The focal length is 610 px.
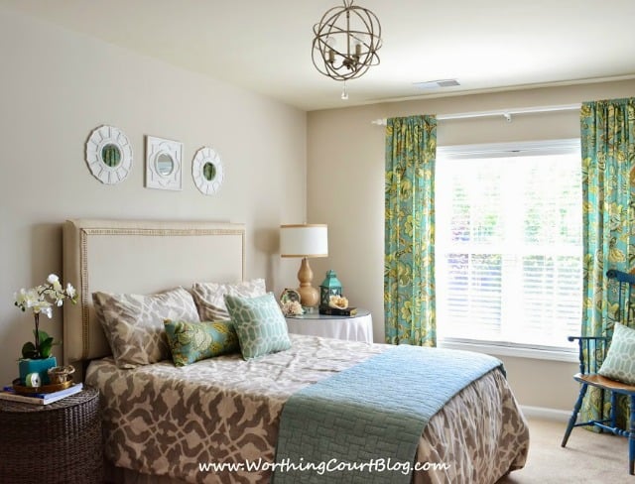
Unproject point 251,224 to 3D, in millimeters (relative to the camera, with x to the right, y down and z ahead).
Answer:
(-530, -139, 4879)

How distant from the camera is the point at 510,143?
4.69 m

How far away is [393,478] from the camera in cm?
239

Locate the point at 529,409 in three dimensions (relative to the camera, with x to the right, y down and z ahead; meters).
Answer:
(1.62, 1.27, 4.63)

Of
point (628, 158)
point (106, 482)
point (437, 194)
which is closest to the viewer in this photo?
point (106, 482)

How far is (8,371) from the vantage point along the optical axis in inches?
123

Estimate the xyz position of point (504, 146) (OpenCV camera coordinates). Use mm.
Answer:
(1448, -741, 4703)

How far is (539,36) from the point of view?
11.2 feet

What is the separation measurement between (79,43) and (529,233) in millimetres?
3407

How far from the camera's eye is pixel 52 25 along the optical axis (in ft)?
10.8

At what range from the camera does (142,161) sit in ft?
12.7

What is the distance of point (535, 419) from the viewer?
457cm

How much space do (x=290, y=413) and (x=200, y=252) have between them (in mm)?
1813

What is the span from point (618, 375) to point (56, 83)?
3.77 m

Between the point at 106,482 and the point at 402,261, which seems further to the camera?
the point at 402,261

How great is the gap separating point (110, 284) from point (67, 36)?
141 cm

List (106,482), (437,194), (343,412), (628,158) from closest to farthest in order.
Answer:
(343,412) < (106,482) < (628,158) < (437,194)

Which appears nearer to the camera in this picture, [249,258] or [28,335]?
[28,335]

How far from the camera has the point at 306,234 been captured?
4.84 m

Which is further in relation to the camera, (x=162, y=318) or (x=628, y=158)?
(x=628, y=158)

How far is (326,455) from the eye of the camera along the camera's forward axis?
2547 mm

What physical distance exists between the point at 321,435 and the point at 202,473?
660mm

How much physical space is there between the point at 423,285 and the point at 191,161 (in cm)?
205
